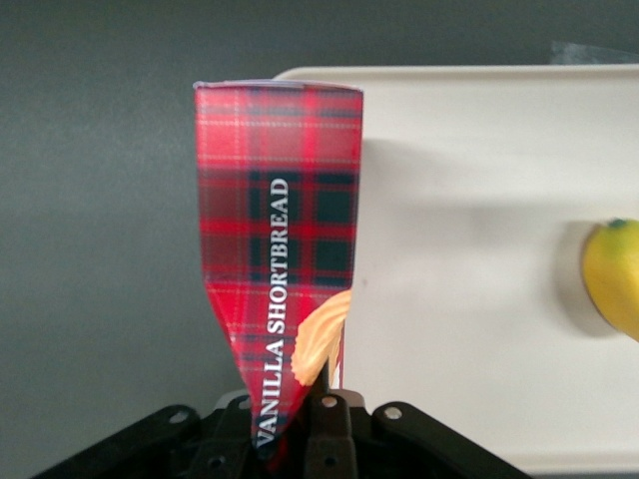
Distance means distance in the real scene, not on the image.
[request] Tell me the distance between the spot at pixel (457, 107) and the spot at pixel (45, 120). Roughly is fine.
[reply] The vector from the spot at pixel (457, 107) to the spot at pixel (45, 120) has a length of 0.25 metres.
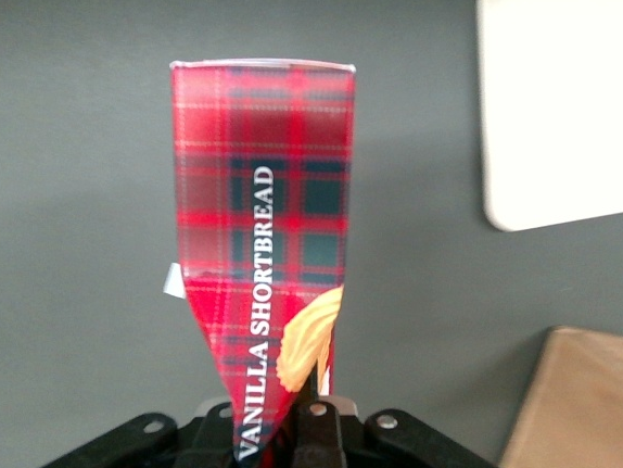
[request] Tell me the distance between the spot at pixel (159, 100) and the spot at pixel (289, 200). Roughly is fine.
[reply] The vector from the spot at pixel (159, 100) to the spot at pixel (289, 200) has a length of 0.36 metres.
